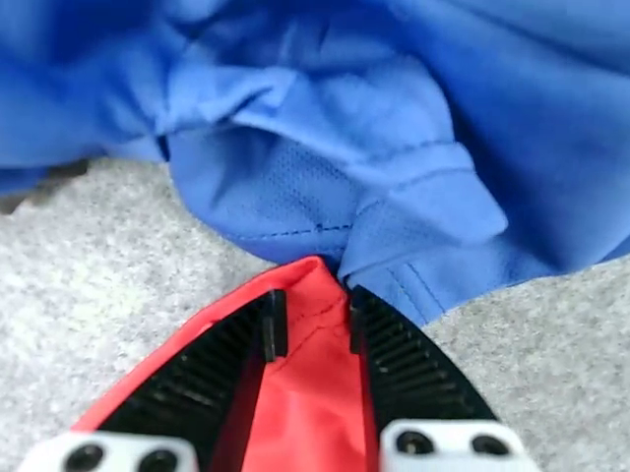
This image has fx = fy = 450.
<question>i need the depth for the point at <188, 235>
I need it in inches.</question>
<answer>4.8 in</answer>
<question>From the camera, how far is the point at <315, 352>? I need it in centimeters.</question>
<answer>13.2 cm</answer>
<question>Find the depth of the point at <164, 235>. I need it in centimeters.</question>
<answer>12.2 cm</answer>
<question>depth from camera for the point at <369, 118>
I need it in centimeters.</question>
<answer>7.3 cm</answer>
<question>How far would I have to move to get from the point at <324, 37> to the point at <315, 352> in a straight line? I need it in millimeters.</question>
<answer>87 mm</answer>
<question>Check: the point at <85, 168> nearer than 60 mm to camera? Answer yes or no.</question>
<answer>No</answer>
